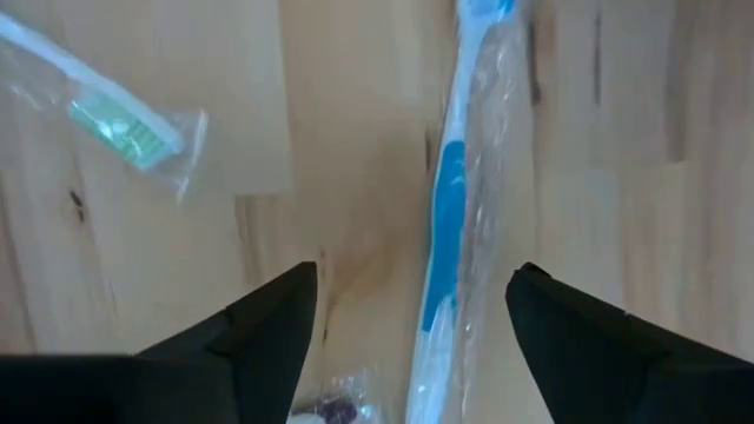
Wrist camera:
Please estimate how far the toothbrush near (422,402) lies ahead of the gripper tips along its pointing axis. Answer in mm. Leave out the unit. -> 7
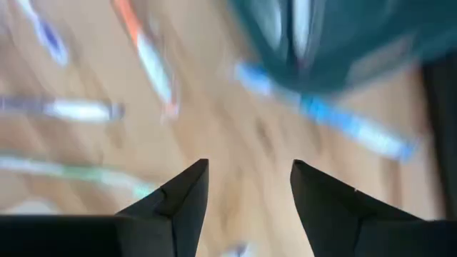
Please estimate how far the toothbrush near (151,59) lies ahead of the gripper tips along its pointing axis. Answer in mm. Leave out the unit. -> 117
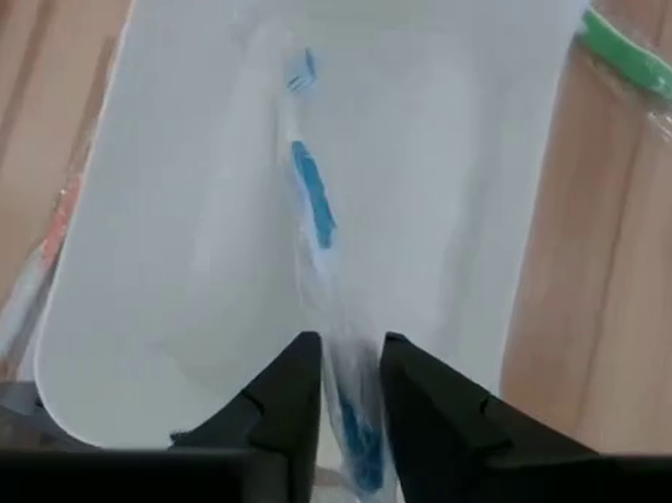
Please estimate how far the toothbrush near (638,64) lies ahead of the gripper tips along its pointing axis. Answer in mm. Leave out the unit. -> 124
